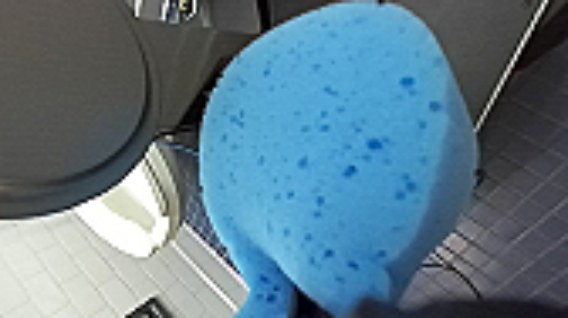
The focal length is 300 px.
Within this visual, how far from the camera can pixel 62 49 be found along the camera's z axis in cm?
12.6

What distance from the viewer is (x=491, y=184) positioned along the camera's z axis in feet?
2.083

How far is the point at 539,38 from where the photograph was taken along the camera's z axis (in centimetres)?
36.7

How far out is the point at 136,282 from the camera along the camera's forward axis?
1140 mm

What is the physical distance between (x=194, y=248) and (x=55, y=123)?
119.7 cm

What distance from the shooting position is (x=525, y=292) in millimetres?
655

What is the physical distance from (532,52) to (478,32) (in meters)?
0.085

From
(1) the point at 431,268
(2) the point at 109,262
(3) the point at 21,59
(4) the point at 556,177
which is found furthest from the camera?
(2) the point at 109,262

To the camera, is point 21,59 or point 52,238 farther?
point 52,238

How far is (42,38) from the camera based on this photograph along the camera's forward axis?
0.121m

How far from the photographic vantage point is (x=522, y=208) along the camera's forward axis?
0.617m

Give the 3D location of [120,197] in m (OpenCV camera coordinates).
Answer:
(-0.444, 0.103, 0.839)

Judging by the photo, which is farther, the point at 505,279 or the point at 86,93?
the point at 505,279

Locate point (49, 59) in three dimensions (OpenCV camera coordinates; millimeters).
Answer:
(-94, -43, 122)

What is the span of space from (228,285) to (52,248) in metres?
0.716

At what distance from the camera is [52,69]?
0.122m

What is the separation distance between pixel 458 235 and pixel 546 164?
9.14 inches

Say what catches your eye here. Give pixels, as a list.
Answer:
- sponge [339, 160]
